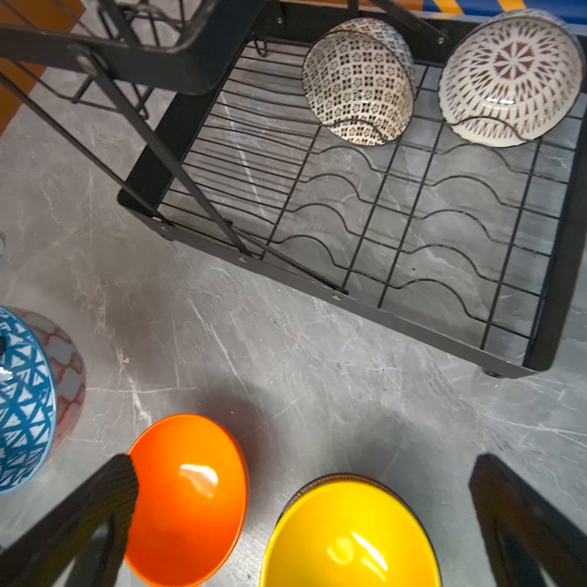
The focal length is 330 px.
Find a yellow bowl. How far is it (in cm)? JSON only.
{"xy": [347, 536], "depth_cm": 24.4}
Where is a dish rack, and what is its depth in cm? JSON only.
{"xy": [430, 230], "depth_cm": 33.2}
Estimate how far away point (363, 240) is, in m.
0.344
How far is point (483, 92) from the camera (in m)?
0.342
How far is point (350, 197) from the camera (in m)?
0.363
